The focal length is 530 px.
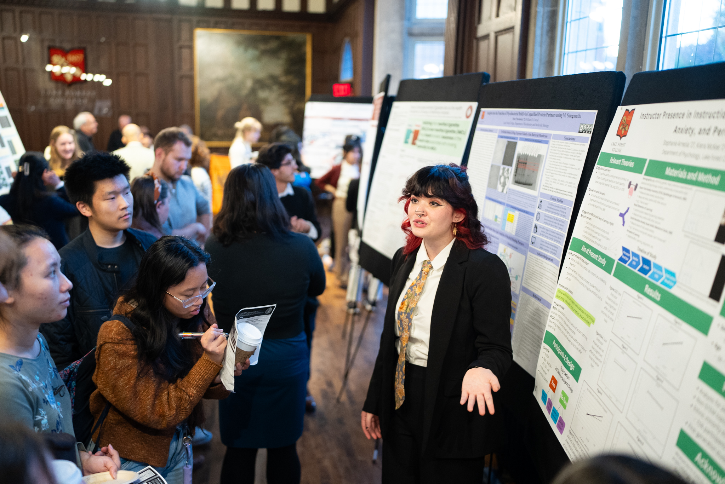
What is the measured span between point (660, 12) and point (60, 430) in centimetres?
268

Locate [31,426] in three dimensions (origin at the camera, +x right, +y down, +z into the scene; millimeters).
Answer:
(-767, 428, 1223)

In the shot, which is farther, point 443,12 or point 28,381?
point 443,12

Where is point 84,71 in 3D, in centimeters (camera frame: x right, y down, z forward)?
(-594, -364, 1127)

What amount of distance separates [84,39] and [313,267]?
11.4 metres

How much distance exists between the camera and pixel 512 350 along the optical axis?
1778 millimetres

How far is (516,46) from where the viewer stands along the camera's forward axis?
325 centimetres

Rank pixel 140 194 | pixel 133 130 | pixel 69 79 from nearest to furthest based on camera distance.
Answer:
pixel 140 194 → pixel 133 130 → pixel 69 79

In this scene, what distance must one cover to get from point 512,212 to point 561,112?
412mm

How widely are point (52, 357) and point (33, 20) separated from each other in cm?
1172

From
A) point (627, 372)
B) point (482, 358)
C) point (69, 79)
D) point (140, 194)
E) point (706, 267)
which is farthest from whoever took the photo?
point (69, 79)

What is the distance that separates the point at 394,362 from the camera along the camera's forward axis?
194cm

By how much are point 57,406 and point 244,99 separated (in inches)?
461

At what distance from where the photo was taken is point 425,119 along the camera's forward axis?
9.16 feet

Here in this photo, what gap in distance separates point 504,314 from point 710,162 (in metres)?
0.85

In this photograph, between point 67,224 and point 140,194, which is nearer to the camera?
point 140,194

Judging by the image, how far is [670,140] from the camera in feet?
3.46

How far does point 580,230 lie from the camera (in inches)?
55.9

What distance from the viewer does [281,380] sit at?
2240 millimetres

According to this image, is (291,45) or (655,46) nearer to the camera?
(655,46)

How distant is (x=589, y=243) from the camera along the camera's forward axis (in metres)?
1.34

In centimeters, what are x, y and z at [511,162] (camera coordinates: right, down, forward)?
(56, -30, 199)

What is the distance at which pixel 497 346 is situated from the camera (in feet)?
5.34
